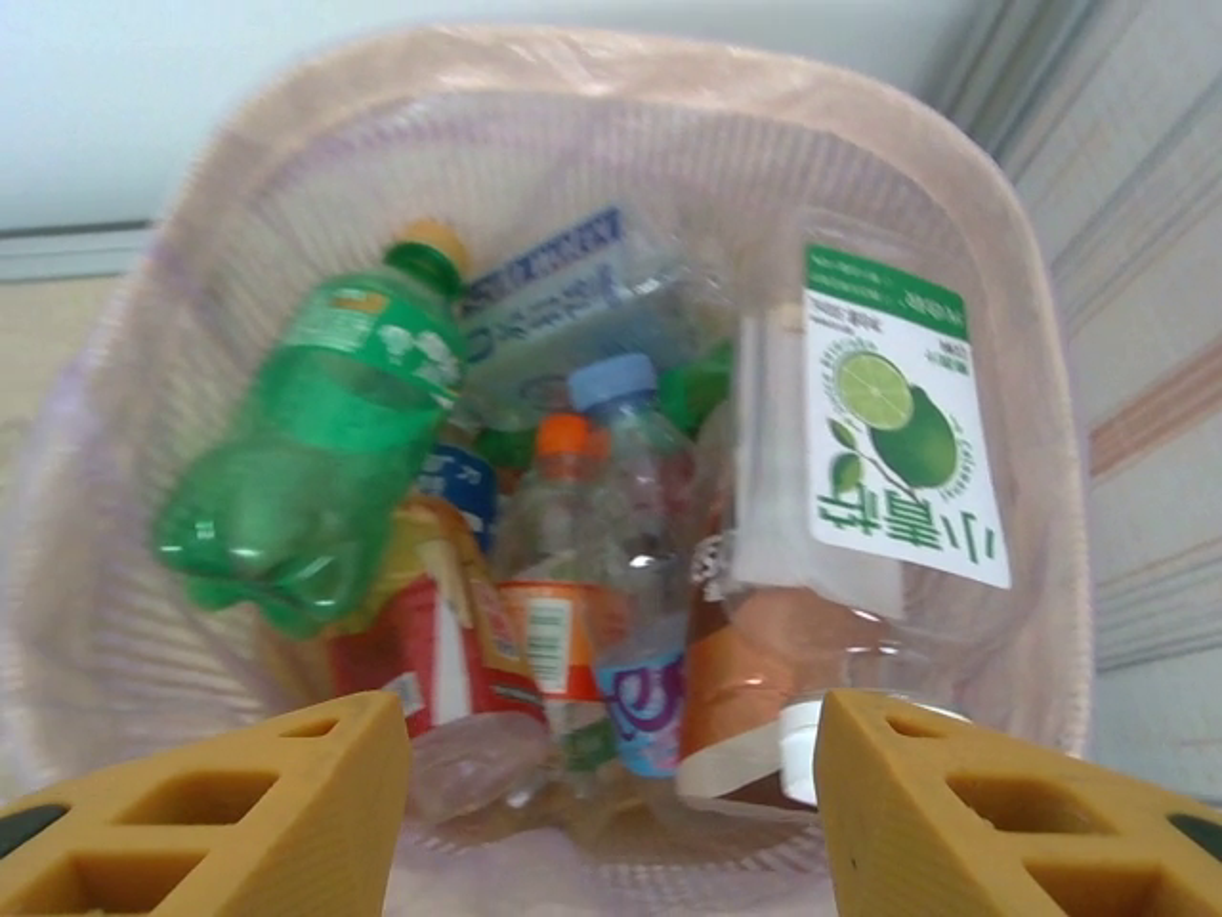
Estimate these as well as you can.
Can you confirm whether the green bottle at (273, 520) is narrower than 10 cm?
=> Yes.
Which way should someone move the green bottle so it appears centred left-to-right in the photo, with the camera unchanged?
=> Right.
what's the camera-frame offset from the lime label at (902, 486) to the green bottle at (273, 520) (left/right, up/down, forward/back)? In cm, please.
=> Left 15.6 cm; down 1.0 cm; forward 1.9 cm.
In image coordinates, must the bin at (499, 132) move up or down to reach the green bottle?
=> Down.
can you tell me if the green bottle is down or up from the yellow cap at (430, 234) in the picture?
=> Down.
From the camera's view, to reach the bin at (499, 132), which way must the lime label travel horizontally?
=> Left.
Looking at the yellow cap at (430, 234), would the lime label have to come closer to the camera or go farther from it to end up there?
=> Farther.
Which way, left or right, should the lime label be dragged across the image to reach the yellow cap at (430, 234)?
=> Left.
